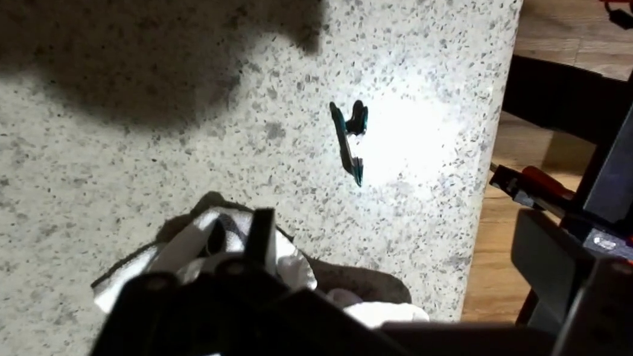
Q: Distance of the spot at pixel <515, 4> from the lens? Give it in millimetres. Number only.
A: 298
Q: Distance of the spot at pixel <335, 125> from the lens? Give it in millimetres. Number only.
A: 314
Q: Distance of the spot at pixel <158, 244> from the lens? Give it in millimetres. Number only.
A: 332
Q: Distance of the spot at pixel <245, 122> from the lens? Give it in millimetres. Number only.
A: 308
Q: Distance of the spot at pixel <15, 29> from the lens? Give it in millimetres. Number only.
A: 269
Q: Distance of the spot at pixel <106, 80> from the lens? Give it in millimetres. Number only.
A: 287
